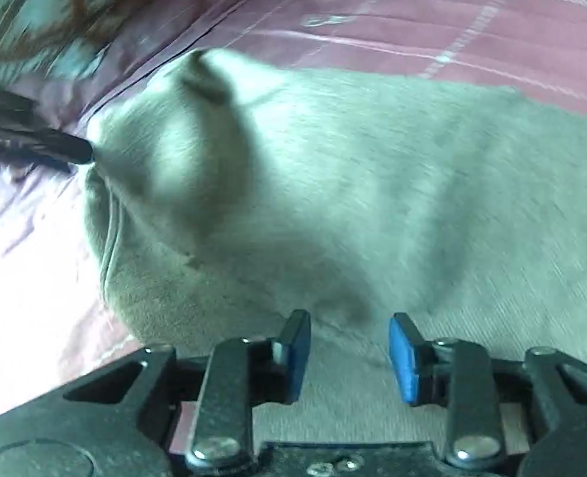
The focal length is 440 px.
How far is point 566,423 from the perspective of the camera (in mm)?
56

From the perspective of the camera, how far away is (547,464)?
0.048 m

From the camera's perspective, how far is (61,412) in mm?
64

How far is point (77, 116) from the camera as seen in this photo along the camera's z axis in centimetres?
63.4

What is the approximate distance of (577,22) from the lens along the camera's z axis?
0.404 meters

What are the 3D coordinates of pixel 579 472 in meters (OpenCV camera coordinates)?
(0.037, 0.033, 0.045)

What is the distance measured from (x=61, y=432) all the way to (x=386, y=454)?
0.050m

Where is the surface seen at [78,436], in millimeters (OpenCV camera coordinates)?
(-34, 31, 59)

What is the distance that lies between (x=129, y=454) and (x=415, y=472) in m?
0.041

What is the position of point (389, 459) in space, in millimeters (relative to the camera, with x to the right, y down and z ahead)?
(13, 32, 57)

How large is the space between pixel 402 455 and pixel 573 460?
0.083 ft

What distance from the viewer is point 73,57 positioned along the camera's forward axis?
64.0cm

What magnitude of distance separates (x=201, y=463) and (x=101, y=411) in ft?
0.070

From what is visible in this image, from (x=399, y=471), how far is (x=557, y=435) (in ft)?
0.082

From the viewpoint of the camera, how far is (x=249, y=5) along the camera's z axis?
702 mm

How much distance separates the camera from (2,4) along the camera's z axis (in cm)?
54.1

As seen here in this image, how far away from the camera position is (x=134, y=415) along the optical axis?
67 millimetres
